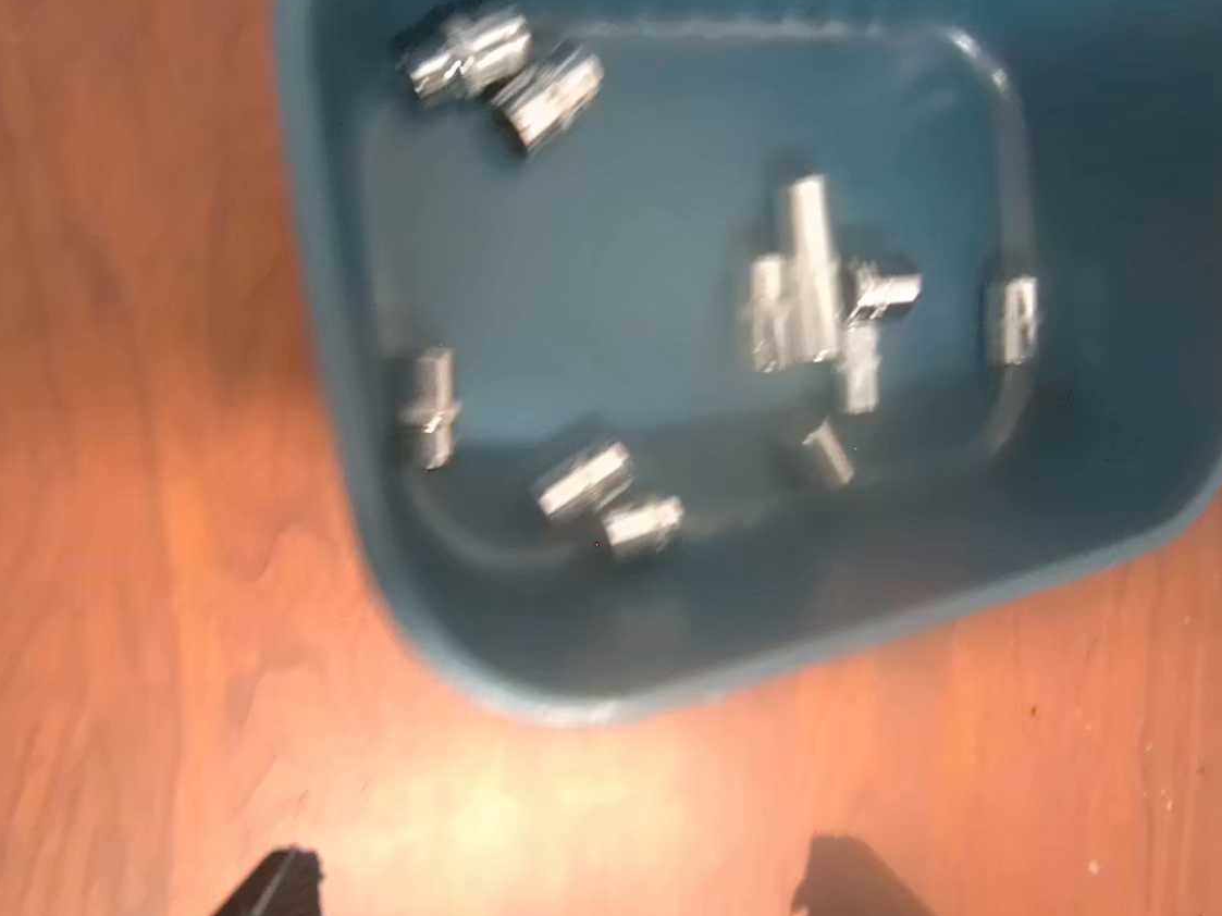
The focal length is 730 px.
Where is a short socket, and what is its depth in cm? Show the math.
Location: (546, 95)
Endpoints: (502, 130), (599, 60)
Span in pixels = √((599 - 502)² + (130 - 60)²) = 120 px
Physical span ≈ 3.2 cm
Distance from the camera = focal length · physical span / span in pixels = 730 · 3.2 / 120 = 19.5 cm
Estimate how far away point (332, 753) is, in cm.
19.6
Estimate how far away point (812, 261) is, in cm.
21.1
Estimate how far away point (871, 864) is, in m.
0.085
